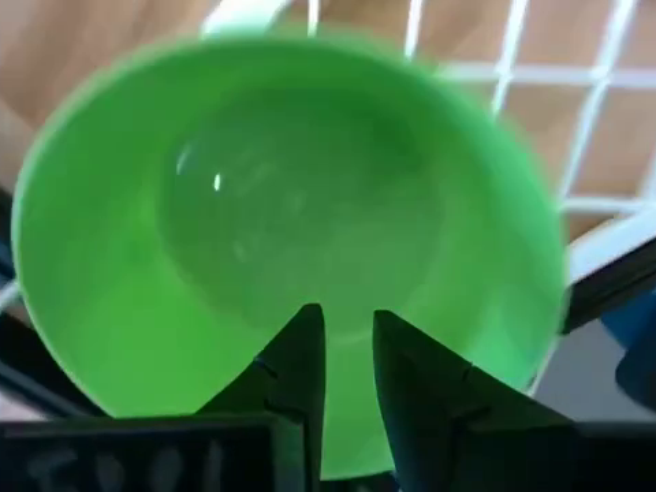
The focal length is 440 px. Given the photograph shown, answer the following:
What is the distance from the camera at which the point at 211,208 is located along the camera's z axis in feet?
0.456

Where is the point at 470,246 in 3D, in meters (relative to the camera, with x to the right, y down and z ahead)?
(0.041, 0.000, 0.129)

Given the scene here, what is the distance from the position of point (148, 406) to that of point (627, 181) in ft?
0.496

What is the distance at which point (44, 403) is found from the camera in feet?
0.609

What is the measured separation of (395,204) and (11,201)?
0.134m

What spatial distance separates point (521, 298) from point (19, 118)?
0.160 meters

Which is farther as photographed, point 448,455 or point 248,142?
point 248,142

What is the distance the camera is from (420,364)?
0.249 feet

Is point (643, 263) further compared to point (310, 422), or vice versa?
point (643, 263)

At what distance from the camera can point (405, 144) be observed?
0.408 ft

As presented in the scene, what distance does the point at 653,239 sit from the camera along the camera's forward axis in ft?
0.478

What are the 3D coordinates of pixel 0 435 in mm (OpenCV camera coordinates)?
(-26, 15, 34)

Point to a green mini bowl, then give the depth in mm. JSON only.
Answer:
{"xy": [279, 246], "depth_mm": 145}

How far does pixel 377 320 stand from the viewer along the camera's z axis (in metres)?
0.099

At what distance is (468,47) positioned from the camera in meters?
0.118

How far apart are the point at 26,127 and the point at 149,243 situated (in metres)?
0.057

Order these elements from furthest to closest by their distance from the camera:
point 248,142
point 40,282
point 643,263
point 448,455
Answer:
1. point 643,263
2. point 248,142
3. point 40,282
4. point 448,455

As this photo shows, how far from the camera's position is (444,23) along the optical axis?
11.7cm
